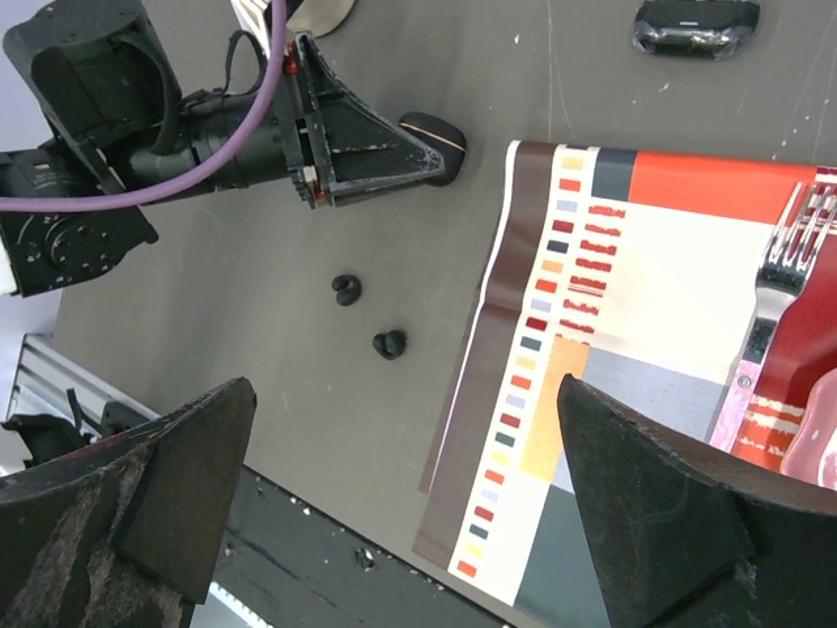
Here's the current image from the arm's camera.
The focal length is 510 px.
The remaining forward travel before the fingers are even with the small black earbud at (347, 287) is 215 mm.
The z-distance from the camera to the fork at (794, 245) is 284 mm.
In this image, the fork at (794, 245) sits on the gripper's right.
To line up with the small black earbud at (347, 287), the gripper must shift left.
